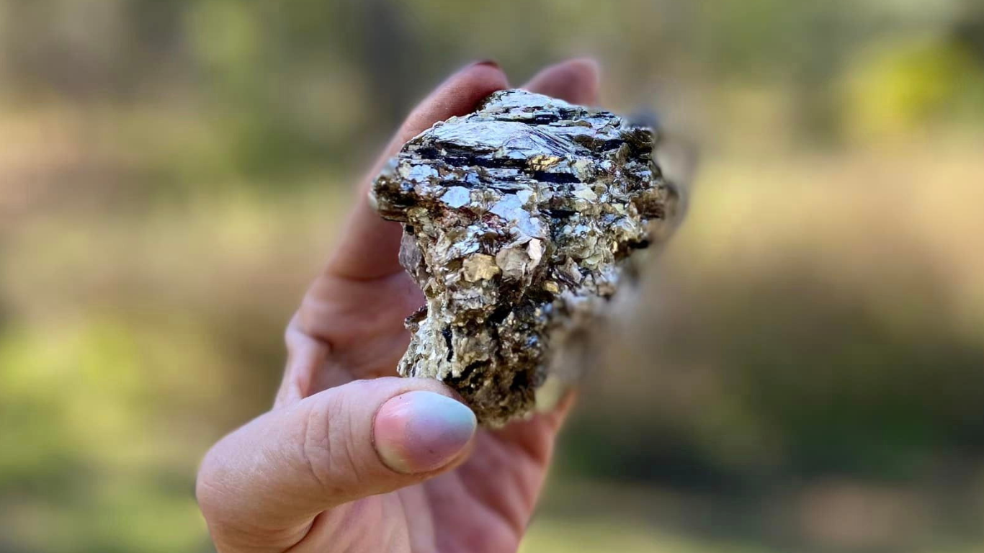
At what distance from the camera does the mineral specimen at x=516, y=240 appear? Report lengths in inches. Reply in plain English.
The range from the camera to the mineral specimen at x=516, y=240 is 6.8 in.
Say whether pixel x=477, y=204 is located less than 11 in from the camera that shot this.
Yep.
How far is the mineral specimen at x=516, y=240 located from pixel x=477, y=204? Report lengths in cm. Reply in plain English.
The mineral specimen at x=516, y=240 and pixel x=477, y=204 sit about 0.9 cm from each other.
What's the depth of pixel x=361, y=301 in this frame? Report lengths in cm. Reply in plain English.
From the viewpoint of this photo, pixel x=361, y=301 is 22.0 cm away.
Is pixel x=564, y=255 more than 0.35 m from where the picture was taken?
Nope.
